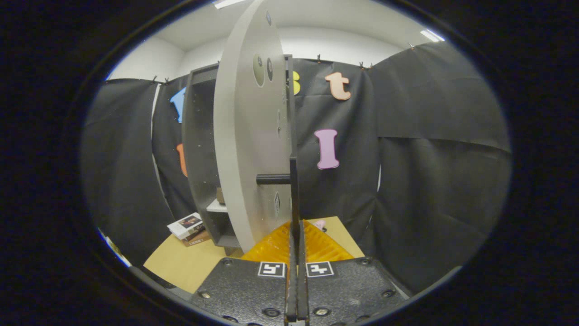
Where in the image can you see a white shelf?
[218,208]

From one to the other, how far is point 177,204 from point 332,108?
1.245 meters

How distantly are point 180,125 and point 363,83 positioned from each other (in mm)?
1279

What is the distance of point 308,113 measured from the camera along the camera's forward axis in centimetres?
78.7

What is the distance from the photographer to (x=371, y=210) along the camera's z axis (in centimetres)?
93.4

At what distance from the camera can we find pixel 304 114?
2.579ft

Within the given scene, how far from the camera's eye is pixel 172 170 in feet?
2.420

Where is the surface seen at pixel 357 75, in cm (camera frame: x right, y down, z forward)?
(43.4, -73.5, 75.2)

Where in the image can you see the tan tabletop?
(190, 262)

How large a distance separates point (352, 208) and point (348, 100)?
806 mm

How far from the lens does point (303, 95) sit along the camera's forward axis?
76.7cm

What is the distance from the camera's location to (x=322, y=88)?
0.764 m

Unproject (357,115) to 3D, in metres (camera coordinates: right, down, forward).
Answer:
(0.407, -0.393, 0.829)

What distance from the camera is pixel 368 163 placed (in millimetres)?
885

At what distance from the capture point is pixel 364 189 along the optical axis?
36.02 inches

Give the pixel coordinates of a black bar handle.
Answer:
[293, 181]

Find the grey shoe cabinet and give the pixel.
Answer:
[199,150]

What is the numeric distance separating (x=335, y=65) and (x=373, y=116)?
471mm
